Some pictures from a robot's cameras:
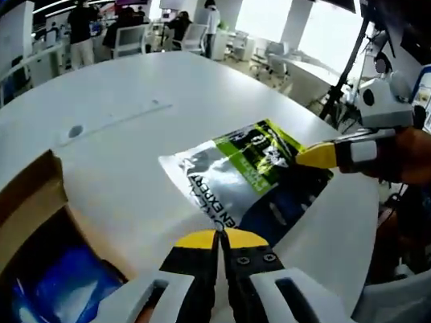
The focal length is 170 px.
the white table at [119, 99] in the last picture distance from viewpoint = 380 mm
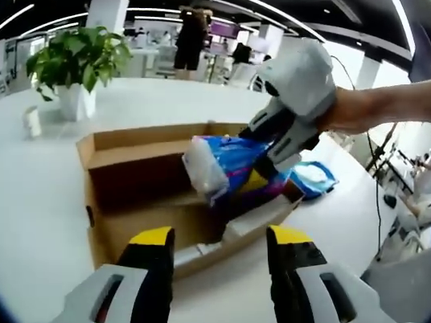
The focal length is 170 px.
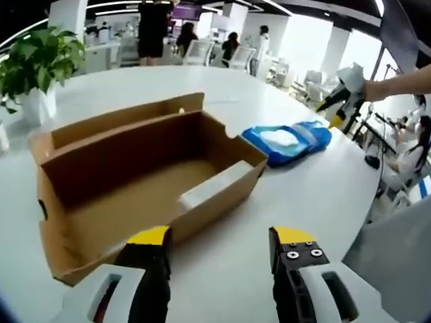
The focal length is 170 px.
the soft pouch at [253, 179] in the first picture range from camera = 159 mm
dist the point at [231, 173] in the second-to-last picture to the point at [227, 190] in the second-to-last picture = 19 mm
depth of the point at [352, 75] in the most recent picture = 275 mm
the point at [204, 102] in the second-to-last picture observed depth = 717 mm
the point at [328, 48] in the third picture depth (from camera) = 3109 mm
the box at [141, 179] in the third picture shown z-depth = 268 mm
